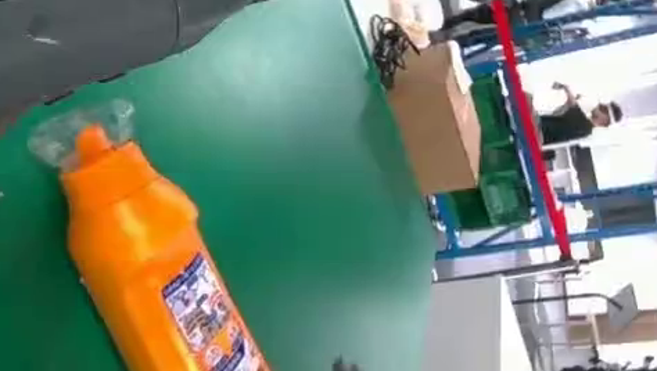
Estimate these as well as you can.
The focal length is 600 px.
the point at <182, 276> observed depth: 38.6 centimetres
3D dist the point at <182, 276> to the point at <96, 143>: 9.8 centimetres
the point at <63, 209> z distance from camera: 37.4 centimetres
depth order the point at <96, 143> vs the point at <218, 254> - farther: the point at <218, 254>
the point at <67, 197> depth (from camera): 36.0 centimetres
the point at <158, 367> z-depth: 38.2 centimetres
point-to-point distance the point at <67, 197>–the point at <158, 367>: 11.8 centimetres
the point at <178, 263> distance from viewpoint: 38.5 centimetres
